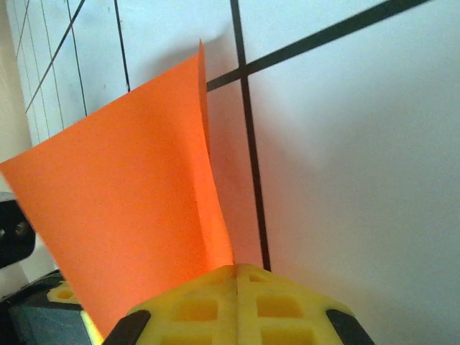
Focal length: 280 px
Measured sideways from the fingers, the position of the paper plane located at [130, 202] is 5 cm to the left.
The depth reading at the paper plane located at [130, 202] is 12 cm.
